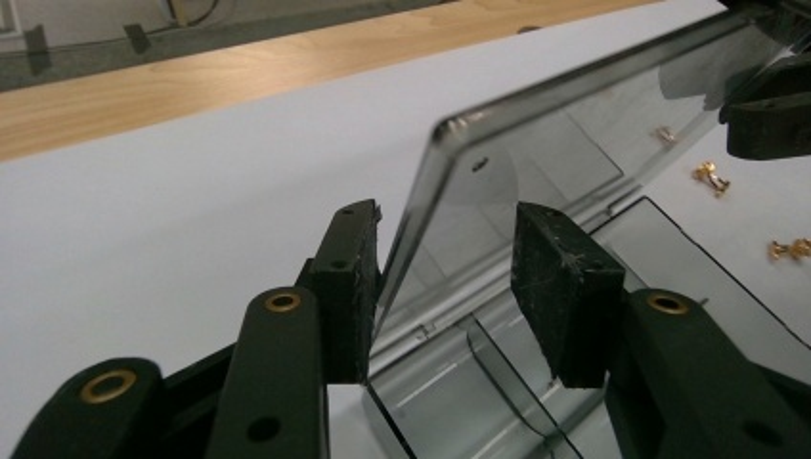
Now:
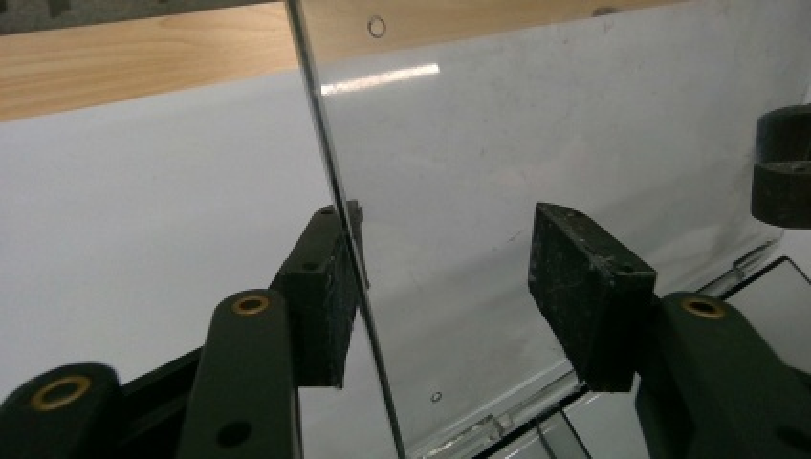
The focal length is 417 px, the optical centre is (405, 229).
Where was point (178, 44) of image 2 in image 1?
[167, 85]
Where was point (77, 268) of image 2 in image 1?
[102, 261]
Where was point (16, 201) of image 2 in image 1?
[49, 214]
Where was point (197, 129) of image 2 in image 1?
[190, 148]
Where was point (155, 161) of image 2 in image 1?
[158, 176]
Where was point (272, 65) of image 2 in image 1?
[247, 96]
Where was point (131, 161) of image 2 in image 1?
[137, 177]
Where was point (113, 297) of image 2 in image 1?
[133, 280]
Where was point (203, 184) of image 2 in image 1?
[198, 190]
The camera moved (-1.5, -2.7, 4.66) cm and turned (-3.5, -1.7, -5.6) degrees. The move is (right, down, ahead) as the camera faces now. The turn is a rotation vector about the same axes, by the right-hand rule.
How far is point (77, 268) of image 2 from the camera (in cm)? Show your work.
Same point in image 1: (102, 261)
Lens distortion: small
With the camera's turn undone = (102, 261) rotated by (3.5, 1.7, 5.6) degrees = (120, 207)
Shift in y = 207 - 268 = -61 px
Pixels from centre = 207 - 229 = -22 px
Depth = (focal length * move down - pixels from centre * move ahead) / shift = (417 * (-2.7) - (-22) * 4.66) / (-61) = (-1125.9 - (-102.52)) / (-61) = -1023.38 / (-61) = 16.8 cm
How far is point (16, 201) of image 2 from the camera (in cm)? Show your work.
Same point in image 1: (49, 214)
Lens distortion: small
With the camera's turn undone = (49, 214) rotated by (3.5, 1.7, 5.6) degrees = (72, 156)
Shift in x = 72 - 16 = 56 px
Pixels from centre = 72 - 405 = -333 px
Depth = (focal length * move right - pixels from centre * move ahead) / shift = (417 * (-1.5) - (-333) * 4.66) / 56 = (-625.5 - (-1551.78)) / 56 = 926.28 / 56 = 16.5 cm
